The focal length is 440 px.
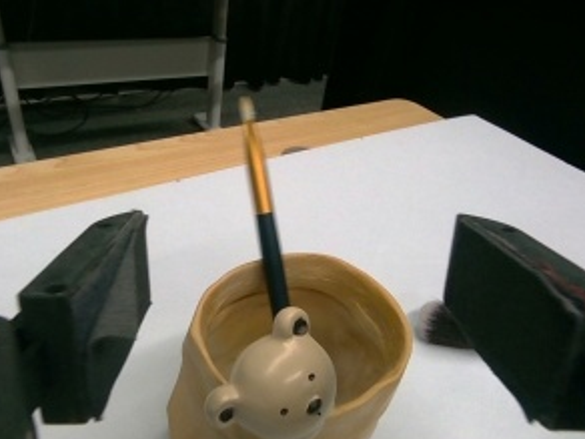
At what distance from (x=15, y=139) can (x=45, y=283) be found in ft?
5.258

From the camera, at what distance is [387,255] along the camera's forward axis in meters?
0.310

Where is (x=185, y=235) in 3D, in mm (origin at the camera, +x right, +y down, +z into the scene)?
(-72, 11, 287)

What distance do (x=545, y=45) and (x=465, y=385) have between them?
106.0 centimetres

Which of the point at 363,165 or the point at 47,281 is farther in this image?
the point at 363,165

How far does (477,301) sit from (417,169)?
33.6 cm

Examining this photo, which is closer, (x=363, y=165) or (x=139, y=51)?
(x=363, y=165)

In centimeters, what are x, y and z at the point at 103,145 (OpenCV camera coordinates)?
(-72.9, -28.5, 161.4)

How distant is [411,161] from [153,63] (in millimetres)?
1360

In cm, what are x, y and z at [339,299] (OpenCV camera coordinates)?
(1.9, 3.3, 18.1)

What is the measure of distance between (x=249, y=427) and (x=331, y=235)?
0.217 meters

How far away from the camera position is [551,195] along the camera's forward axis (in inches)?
16.62

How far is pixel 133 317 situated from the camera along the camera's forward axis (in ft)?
0.290

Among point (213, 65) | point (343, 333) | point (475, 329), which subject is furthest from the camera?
point (213, 65)

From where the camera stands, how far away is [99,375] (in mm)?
72

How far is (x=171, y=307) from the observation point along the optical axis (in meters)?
0.238

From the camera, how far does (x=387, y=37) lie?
1.318 meters

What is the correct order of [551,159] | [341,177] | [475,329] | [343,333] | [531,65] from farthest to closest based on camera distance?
1. [531,65]
2. [551,159]
3. [341,177]
4. [343,333]
5. [475,329]

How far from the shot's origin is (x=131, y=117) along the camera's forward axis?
1833 millimetres

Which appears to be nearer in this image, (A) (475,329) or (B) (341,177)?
(A) (475,329)

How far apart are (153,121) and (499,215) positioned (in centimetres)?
170.5

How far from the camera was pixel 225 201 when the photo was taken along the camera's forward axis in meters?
0.326

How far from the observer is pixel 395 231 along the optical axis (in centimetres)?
33.5
